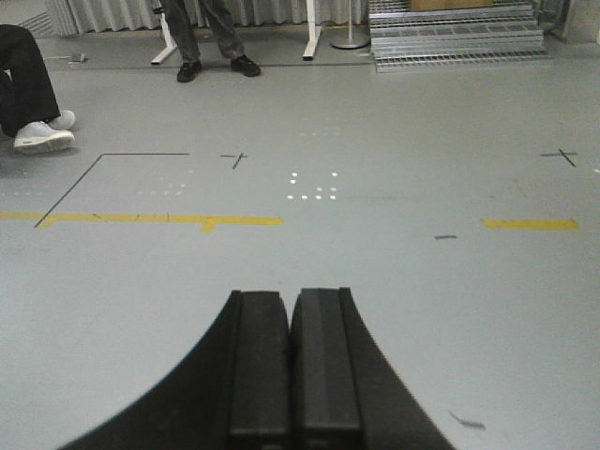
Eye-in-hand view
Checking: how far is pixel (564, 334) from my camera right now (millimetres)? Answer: 1134 mm, roughly.
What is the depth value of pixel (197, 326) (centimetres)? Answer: About 124.5 cm.
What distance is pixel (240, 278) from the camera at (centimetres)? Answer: 138.4 cm from the camera.
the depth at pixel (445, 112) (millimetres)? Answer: Its depth is about 2182 mm.
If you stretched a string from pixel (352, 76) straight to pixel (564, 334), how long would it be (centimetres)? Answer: Best guess: 187.6 cm.
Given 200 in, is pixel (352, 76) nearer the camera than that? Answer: Yes
